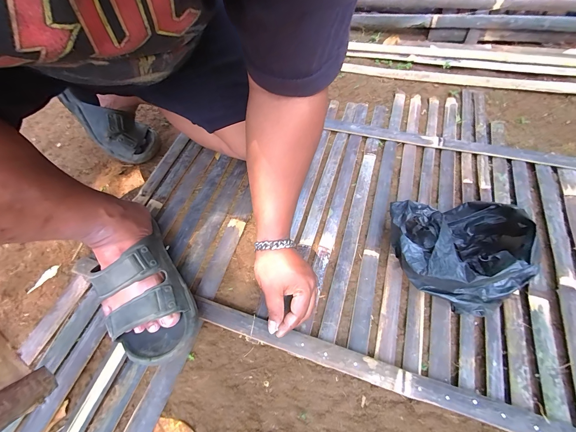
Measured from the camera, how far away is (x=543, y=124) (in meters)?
0.592

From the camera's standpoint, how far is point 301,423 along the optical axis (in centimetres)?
34.5

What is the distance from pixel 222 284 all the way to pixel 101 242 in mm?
190

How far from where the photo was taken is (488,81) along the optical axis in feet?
2.184

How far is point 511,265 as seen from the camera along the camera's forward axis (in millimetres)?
298

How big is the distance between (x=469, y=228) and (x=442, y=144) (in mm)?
228

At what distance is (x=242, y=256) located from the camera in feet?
1.553

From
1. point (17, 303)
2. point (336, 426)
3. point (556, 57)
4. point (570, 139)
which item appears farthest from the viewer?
point (556, 57)

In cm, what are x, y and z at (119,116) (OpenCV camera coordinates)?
(-37.0, -21.8, 56.6)

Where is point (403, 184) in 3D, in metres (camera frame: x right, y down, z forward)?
(0.234, -0.063, 0.524)

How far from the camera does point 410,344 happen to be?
37.7 cm

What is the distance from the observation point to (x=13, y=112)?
0.923 feet

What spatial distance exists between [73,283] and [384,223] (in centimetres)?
56.7

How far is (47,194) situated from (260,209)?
0.788 ft

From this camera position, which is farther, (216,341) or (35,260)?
(35,260)

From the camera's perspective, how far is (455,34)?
0.779 metres

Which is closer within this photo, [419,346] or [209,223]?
[419,346]

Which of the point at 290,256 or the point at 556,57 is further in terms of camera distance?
the point at 556,57

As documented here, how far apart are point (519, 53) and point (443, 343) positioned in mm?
817

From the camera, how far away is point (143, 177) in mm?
582

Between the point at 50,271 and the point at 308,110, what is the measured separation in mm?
554

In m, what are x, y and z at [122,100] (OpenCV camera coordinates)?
(-0.360, -0.251, 0.563)

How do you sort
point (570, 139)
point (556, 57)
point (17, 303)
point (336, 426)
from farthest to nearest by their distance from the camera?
1. point (556, 57)
2. point (570, 139)
3. point (17, 303)
4. point (336, 426)
